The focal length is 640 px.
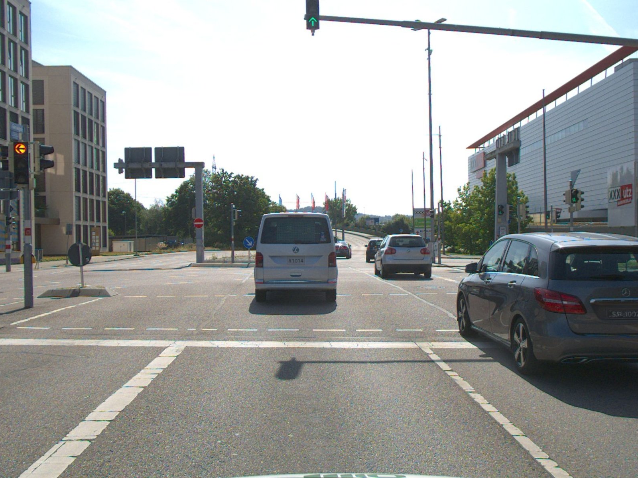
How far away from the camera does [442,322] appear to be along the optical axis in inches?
441

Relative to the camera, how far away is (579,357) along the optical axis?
20.2 ft

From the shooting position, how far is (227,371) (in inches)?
283

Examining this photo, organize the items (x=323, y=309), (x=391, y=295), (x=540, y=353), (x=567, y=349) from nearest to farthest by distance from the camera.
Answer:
(x=567, y=349)
(x=540, y=353)
(x=323, y=309)
(x=391, y=295)

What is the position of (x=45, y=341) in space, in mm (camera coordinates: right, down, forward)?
(-3816, 1369, 8990)

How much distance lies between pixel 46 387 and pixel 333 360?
10.6 ft

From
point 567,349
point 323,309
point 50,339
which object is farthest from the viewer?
point 323,309

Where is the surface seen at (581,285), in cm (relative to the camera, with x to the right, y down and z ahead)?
(258, 44, 630)

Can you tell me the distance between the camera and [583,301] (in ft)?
20.5

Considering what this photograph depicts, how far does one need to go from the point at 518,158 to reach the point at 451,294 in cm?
1886

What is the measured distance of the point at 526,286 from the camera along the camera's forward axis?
7.08 meters

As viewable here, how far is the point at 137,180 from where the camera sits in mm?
39457

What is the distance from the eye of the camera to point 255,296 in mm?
15877

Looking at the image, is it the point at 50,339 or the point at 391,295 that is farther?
the point at 391,295

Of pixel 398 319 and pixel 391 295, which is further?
pixel 391 295

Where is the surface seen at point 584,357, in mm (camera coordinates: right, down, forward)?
(2537, 1080, 6155)

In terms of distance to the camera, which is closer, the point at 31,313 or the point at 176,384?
the point at 176,384

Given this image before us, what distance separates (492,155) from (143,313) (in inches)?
1084

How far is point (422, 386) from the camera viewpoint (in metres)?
6.56

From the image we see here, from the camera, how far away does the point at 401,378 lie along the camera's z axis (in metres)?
7.11

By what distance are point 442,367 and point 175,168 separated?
33151 mm

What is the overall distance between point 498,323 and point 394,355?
1.36m

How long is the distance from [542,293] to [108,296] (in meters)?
12.1
